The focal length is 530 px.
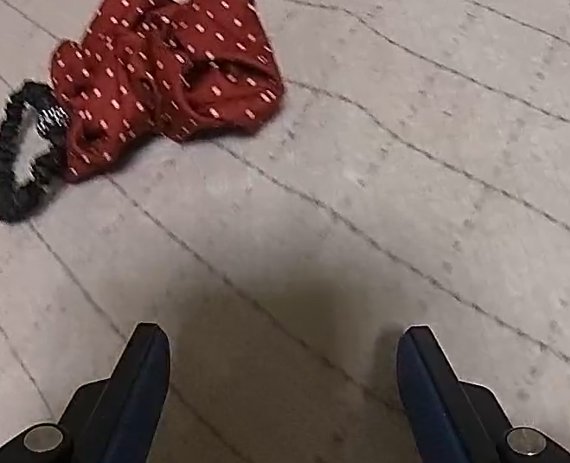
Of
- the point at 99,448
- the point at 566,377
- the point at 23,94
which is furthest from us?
the point at 23,94

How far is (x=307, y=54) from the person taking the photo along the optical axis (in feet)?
0.612

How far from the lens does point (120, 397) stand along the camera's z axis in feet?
0.294

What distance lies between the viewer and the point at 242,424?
0.132m

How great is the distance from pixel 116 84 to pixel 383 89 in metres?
0.089

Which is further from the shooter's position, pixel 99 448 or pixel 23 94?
pixel 23 94

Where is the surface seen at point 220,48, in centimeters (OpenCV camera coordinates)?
(-2.1, -5.9, 16.3)

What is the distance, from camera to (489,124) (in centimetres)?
15.5

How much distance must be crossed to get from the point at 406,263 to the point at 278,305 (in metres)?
0.037

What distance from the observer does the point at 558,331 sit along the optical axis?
0.121m

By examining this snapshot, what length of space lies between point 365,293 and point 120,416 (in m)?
0.077

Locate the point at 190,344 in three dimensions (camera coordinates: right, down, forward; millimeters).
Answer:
(-27, 32, 147)

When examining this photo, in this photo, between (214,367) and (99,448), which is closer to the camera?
(99,448)

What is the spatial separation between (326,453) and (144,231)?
0.299 ft

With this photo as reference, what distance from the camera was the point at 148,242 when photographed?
16.8 cm

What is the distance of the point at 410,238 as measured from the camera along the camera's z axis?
0.145 metres

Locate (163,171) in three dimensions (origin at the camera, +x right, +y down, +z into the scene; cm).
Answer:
(-4.2, -2.0, 18.0)

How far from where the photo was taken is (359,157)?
161 mm

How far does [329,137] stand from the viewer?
16.7cm

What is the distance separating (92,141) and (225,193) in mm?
49

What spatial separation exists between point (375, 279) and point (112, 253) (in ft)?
0.282

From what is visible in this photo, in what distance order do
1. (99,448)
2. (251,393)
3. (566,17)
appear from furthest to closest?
(566,17) → (251,393) → (99,448)

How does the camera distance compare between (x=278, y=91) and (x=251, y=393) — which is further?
(x=278, y=91)
